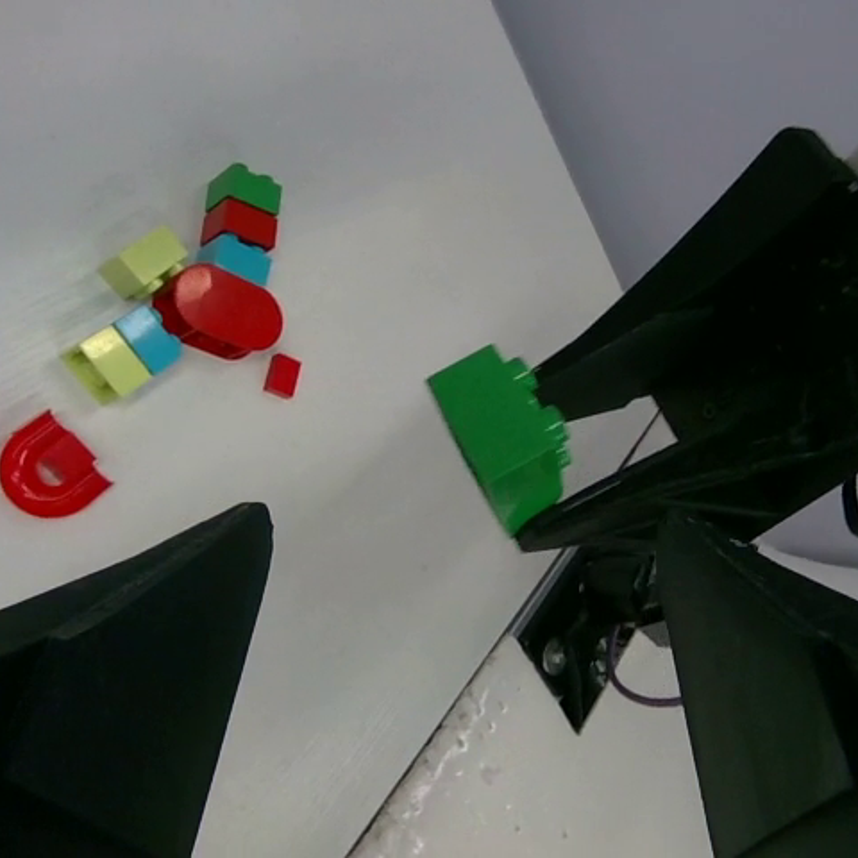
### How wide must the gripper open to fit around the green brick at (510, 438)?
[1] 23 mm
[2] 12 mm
1

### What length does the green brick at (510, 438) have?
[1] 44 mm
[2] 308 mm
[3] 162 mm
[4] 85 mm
1

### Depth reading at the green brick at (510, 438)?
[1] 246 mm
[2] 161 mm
2

